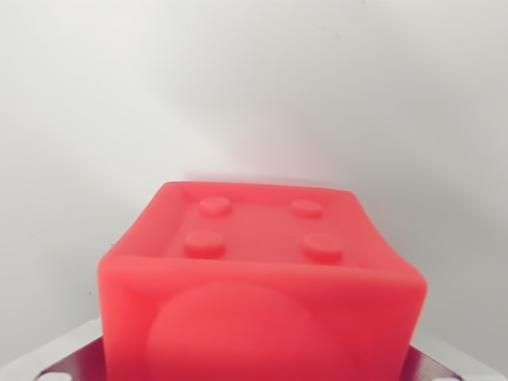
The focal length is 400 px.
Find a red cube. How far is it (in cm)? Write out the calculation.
Position in the image: (233, 282)
Edge pixels: (99, 281), (425, 281)
Size in pixels = 425 - 99 = 326 px
True size ≈ 5.6 cm
Depth = focal length * true size / size in pixels = 400 * 5.6 / 326 = 6.9 cm
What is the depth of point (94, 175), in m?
0.127
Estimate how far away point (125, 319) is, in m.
0.071
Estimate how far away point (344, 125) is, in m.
0.123
